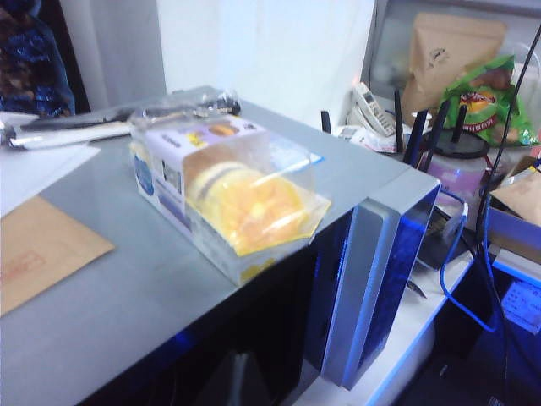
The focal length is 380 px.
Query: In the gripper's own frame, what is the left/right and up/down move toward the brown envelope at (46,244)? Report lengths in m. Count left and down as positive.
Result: [0.130, 0.053]
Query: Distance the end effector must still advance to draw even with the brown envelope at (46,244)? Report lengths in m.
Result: 0.123
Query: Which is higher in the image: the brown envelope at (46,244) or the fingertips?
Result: the brown envelope at (46,244)
